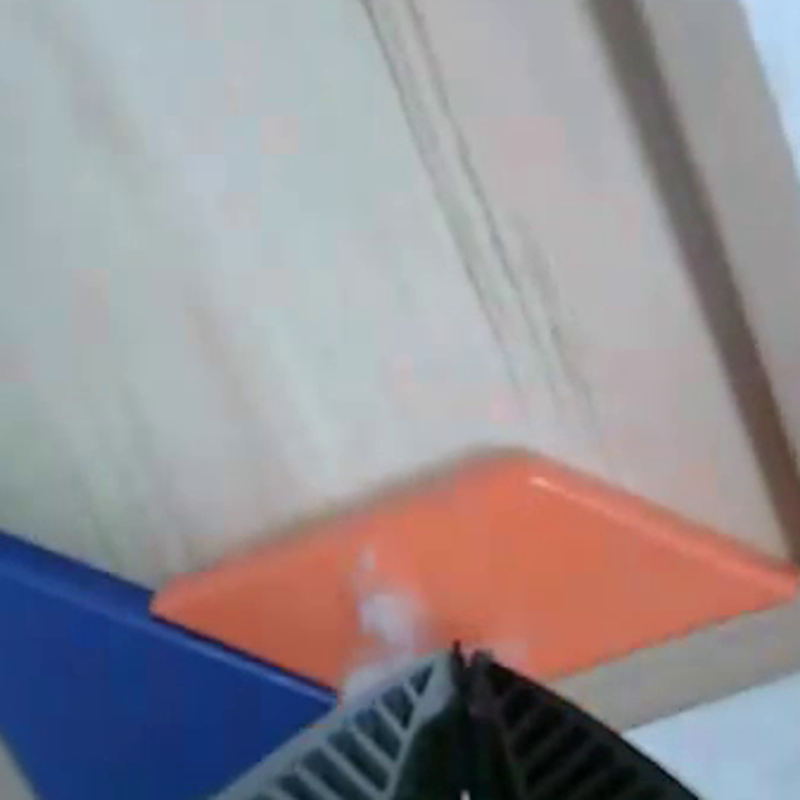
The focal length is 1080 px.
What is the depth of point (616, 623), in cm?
11.7
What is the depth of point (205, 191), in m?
0.11
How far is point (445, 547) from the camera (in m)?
0.11
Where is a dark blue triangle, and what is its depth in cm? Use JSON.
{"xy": [65, 663], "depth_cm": 11.7}
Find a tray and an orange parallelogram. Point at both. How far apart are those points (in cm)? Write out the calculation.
Tray: at (765, 281), depth ~ 10.6 cm
Orange parallelogram: at (478, 559), depth ~ 11.5 cm
Difference across the image ~ 4.0 cm
Depth difference = 11.5 - 10.6 = 0.9 cm
Straight-line distance = sqrt(difference across the image**2 + depth difference**2) = sqrt(4.0**2 + 0.9**2) = 4.1 cm
